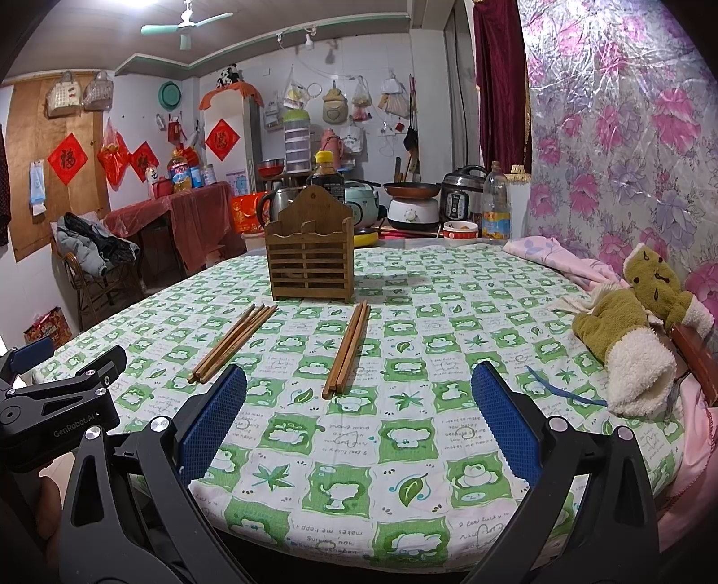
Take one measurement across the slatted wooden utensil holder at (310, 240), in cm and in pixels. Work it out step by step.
Physical span ≈ 20.3 cm
Opposite edges: (309, 186), (309, 298)
Span in pixels = 298 − 186 = 112 px
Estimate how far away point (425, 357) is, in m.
0.30
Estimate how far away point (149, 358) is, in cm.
28.4
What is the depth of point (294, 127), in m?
2.10
